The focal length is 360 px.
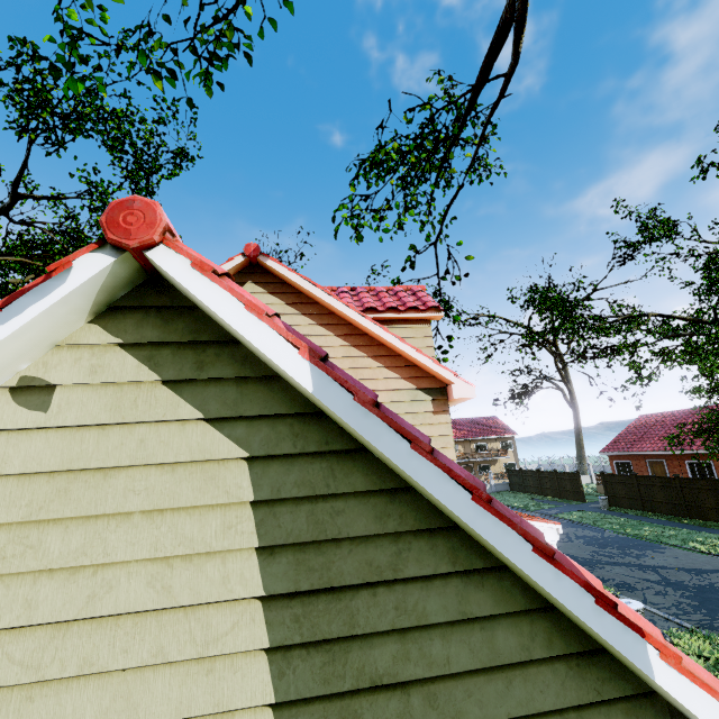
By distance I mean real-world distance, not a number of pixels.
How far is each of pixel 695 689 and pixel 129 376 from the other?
3.58 metres

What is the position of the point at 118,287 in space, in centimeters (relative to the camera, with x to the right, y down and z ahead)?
(-152, -46, 226)

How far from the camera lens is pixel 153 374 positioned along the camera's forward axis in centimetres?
223

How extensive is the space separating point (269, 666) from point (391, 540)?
904mm

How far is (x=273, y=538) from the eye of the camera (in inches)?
81.7

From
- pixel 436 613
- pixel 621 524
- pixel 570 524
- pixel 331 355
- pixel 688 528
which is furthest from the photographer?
pixel 570 524

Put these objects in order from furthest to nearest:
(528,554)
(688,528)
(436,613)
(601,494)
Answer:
(601,494)
(688,528)
(436,613)
(528,554)

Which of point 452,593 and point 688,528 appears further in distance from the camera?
point 688,528

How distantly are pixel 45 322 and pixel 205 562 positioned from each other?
1623mm

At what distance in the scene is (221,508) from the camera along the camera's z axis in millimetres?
2096

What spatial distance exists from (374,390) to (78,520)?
5841mm

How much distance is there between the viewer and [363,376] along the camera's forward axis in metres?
7.54

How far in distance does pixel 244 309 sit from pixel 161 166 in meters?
26.5

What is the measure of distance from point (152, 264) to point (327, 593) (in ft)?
7.39

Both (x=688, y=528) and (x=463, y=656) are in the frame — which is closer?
(x=463, y=656)

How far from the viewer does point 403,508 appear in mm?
2219

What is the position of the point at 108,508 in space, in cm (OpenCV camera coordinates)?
(-141, 83, 201)

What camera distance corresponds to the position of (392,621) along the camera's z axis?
204cm

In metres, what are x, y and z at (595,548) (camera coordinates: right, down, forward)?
(11.78, 9.43, 17.91)

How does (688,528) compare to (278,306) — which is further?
(688,528)

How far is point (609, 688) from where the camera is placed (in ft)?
6.87

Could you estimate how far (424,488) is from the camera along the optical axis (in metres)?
1.98

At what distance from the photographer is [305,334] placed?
7.62 m
